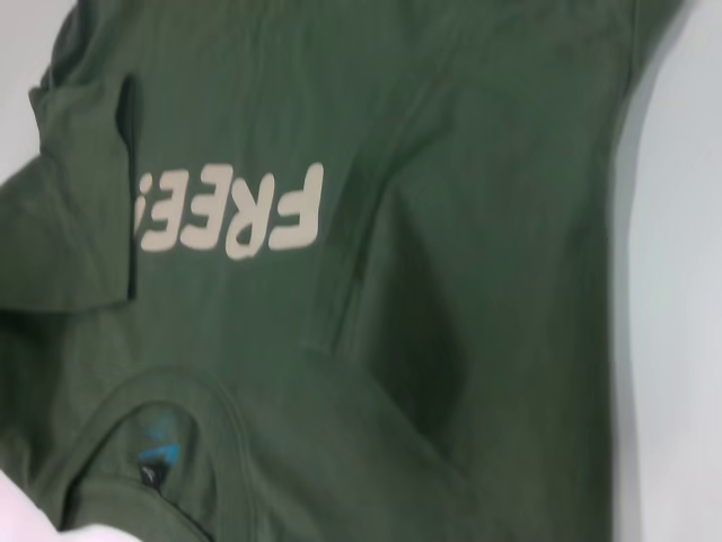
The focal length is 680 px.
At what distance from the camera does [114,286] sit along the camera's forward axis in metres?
0.45

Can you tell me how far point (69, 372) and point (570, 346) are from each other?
340mm

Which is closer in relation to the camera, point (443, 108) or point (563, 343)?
point (563, 343)

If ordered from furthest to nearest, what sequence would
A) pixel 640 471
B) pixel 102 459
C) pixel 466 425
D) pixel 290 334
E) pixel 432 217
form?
pixel 102 459
pixel 290 334
pixel 432 217
pixel 466 425
pixel 640 471

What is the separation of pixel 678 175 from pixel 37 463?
40.8 cm

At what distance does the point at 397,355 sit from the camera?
304 mm

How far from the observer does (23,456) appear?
0.45 metres

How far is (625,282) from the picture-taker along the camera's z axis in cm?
25.6

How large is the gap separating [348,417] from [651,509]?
13.2cm

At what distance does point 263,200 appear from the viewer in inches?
15.27

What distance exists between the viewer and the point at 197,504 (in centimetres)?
35.8

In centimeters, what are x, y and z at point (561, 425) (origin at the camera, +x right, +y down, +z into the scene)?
(7.2, 5.6, 25.6)

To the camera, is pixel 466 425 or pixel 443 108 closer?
pixel 466 425

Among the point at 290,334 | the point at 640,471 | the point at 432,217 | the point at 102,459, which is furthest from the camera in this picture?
the point at 102,459

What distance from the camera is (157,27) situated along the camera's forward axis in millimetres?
504

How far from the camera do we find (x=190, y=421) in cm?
37.7

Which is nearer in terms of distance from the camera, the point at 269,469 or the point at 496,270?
the point at 496,270

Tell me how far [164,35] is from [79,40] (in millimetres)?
108

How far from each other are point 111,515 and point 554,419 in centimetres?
27.2

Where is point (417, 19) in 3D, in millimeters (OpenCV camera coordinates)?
(25, -129, 351)

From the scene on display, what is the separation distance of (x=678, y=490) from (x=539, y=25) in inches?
7.81

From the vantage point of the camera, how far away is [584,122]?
279 mm

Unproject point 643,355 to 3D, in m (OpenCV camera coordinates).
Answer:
(0.099, 0.029, 0.247)
